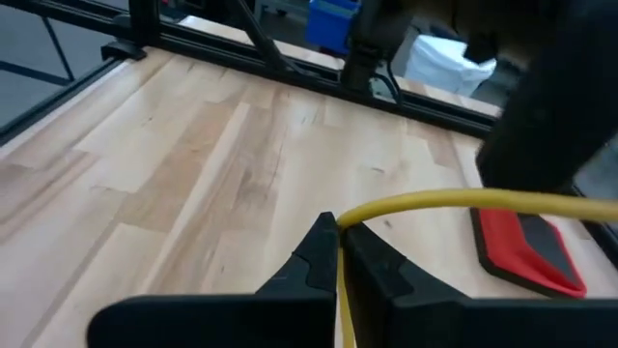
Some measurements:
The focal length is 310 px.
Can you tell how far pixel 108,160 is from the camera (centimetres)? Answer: 32.3 centimetres
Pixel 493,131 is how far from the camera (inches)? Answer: 3.1 inches
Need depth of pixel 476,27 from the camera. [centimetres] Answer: 13.5 centimetres
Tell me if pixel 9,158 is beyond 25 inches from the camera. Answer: no
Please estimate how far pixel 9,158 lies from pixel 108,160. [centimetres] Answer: 8.1 centimetres
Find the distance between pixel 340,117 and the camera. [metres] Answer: 0.508 metres
